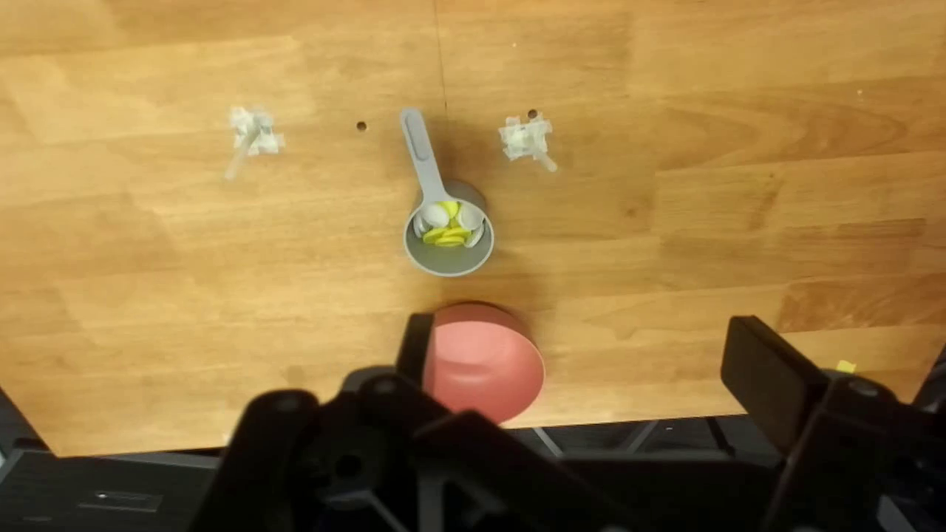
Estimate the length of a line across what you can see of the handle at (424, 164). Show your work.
True size ≈ 8.4 cm
Edges: (404, 109), (438, 201)
Apparent size = √((438 − 404)² + (201 − 109)²) = 98 px
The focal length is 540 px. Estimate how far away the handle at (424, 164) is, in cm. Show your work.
Depth = focal length × true size ÷ apparent size = 540 × 8.4 ÷ 98 = 46.3 cm
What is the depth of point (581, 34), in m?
0.466
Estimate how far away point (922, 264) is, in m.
0.612
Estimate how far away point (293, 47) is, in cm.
46.7
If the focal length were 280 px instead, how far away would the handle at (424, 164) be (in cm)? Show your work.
Depth = focal length × true size ÷ apparent size = 280 × 8.4 ÷ 98 = 24.0 cm
